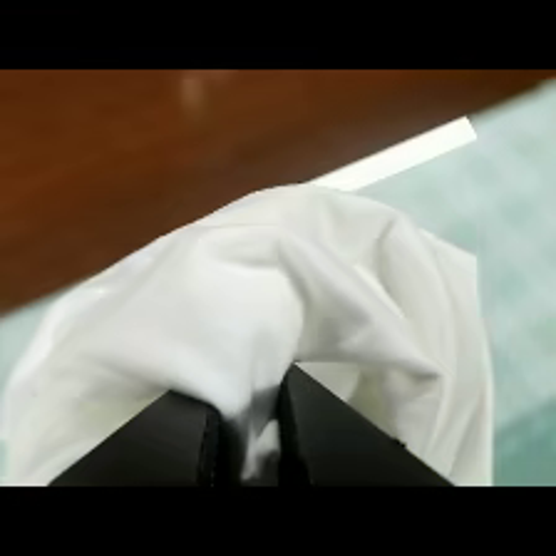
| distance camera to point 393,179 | 0.740 metres |
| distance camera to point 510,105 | 0.796 metres |
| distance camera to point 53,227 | 0.729 metres |
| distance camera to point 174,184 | 0.756 metres |
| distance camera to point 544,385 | 0.597 metres |
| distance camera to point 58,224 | 0.730 metres |
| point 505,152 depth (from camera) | 0.757 metres |
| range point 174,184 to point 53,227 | 0.158 metres |
